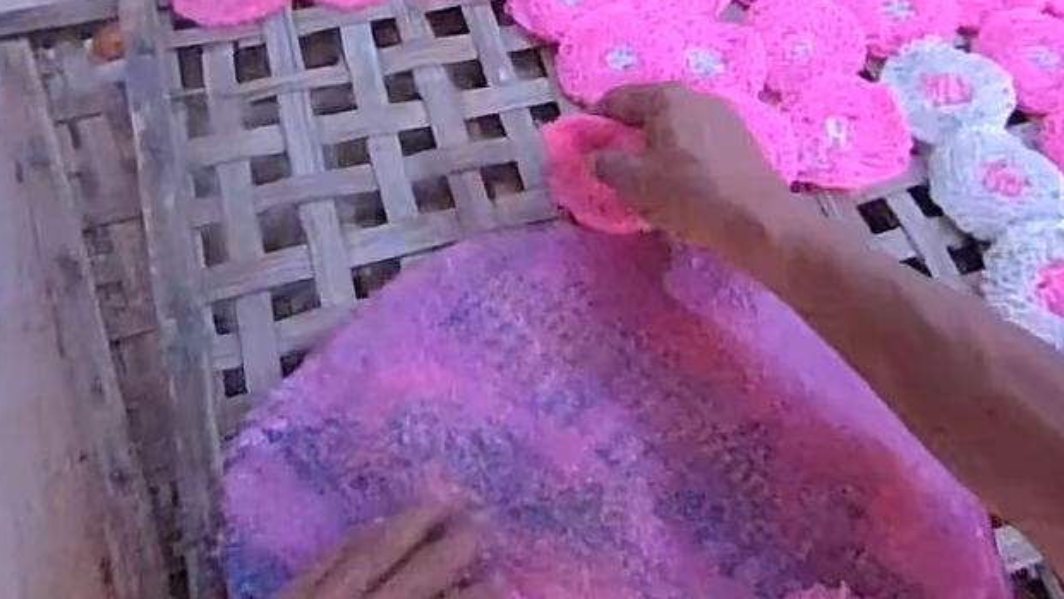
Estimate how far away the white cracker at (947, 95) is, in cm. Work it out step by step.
Edges: (925, 41), (974, 130)
Physical size ≈ 6.3 cm
Size in pixels = √((974 − 925)² + (130 − 41)²) = 102 px
Focal length ≈ 1030 px
Depth = focal length × physical size ÷ size in pixels = 1030 × 6.3 ÷ 102 = 63.6 cm
